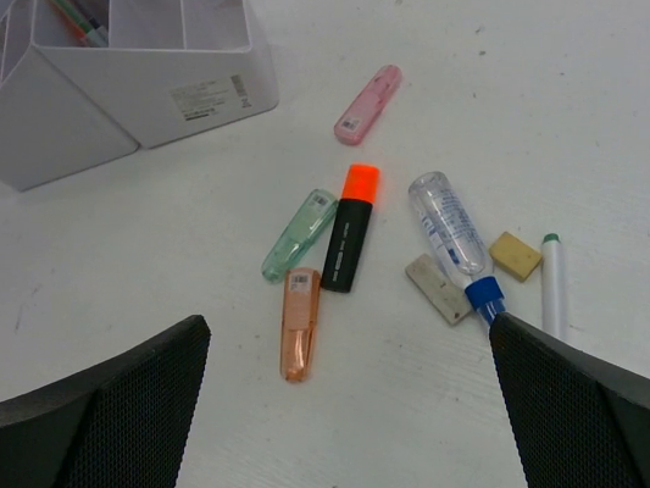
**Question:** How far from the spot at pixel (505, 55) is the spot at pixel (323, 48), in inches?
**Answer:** about 6.8 inches

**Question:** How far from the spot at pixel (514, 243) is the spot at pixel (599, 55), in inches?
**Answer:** about 7.6 inches

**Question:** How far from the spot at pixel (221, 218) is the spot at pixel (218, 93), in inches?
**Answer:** about 4.3 inches

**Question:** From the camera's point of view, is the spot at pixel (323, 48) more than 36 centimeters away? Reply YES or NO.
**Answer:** YES

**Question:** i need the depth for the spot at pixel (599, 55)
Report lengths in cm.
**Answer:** about 39.0 centimeters

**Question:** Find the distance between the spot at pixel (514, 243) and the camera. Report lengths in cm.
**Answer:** about 33.3 centimeters

